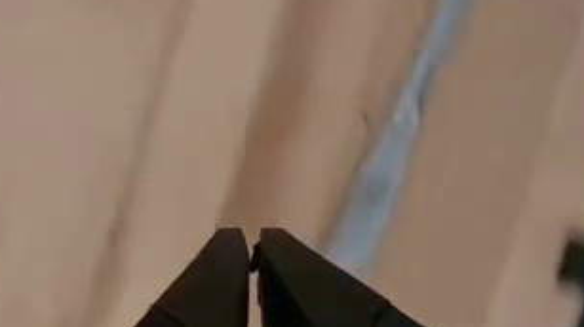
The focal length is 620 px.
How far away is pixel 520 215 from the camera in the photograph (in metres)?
0.321

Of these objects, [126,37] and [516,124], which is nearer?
[126,37]

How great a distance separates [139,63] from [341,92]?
0.096 m

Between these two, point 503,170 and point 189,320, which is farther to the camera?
point 503,170

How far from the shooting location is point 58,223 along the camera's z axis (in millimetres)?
274

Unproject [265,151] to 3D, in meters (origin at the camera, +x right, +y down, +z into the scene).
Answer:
(-0.014, -0.006, 0.293)

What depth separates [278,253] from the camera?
95mm

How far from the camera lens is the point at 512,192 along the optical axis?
320 millimetres

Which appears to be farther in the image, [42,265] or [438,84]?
[438,84]

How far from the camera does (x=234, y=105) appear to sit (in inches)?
11.37

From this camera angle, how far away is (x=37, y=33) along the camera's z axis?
0.878 feet

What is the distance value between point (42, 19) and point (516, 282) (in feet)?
0.854

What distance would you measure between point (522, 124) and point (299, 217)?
0.386 feet

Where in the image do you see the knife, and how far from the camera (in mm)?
[385, 162], 305 mm

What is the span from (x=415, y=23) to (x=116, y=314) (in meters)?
0.198

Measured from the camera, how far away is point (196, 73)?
0.933ft

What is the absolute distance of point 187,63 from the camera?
0.283 metres

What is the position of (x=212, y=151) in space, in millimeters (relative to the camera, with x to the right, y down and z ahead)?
(-38, -6, 288)
